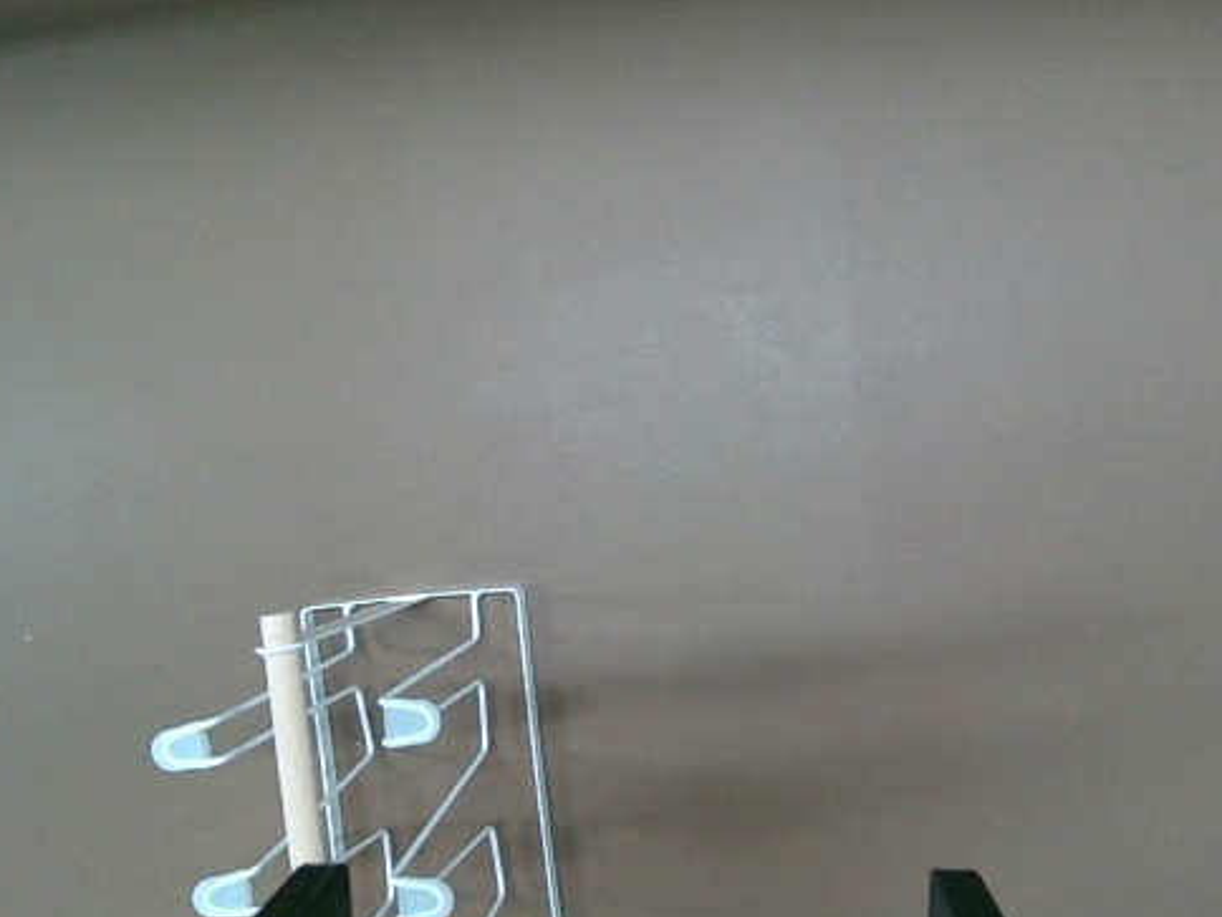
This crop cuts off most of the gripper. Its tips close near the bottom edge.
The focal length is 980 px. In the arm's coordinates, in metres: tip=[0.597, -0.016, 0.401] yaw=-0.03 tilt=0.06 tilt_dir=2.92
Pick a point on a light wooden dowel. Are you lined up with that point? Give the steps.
Light wooden dowel: at (281, 630)
Where the gripper would land: (731, 569)
Offset right in the picture ≈ -0.180 m
Offset up in the picture ≈ 0.000 m
Picture right, in the arm's axes = (cos(yaw), sin(yaw)) = (cos(-0.03), sin(-0.03)) = (1.000, -0.030)
Picture up, in the arm's axes = (-sin(yaw), cos(yaw)) = (0.030, 1.000)
Move = offset right × picture right + offset up × picture up = -0.180 × (1.000, -0.030) + 0.000 × (0.030, 1.000) = (-0.180, 0.005) m
Goal = tip + move = (0.597, -0.016) + (-0.180, 0.005) = (0.417, -0.011) m
Length of the move = √((-0.180)² + 0.005²) = 0.180 m
Lined up (within 0.02 m)? 0.180 ≥ 0.02, so no
